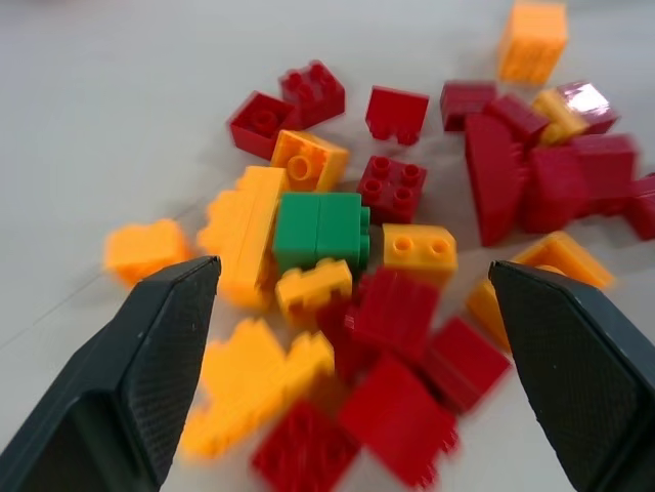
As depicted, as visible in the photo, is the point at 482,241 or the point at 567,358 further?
the point at 482,241

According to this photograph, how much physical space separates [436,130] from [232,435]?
0.187 metres

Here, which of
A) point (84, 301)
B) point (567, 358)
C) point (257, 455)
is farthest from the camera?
point (84, 301)

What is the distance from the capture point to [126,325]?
66 millimetres

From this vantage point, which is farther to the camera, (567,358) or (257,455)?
(257,455)

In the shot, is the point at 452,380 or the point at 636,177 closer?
the point at 452,380

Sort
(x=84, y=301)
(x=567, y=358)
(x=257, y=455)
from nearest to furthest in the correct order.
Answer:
(x=567, y=358)
(x=257, y=455)
(x=84, y=301)

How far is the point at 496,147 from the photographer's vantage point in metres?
0.199

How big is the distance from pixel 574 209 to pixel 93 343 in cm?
19.2

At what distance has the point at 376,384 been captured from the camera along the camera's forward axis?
0.141m

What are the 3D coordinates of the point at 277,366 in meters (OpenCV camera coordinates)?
(-0.018, 0.043, 0.147)

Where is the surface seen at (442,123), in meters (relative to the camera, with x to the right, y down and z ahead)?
(0.067, -0.072, 0.234)

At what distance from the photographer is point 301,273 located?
17.8 cm

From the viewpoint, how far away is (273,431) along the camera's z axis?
14.3 centimetres

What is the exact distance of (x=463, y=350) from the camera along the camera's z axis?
5.93 inches

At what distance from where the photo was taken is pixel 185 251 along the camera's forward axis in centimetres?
19.0

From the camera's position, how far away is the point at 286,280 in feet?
0.546

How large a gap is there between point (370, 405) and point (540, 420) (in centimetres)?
6.7

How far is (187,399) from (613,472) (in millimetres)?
74

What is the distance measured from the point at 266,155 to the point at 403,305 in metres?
0.120

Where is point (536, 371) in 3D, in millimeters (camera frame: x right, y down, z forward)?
(42, 25, 81)

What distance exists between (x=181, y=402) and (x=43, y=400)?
24 mm

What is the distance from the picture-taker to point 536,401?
0.264 ft
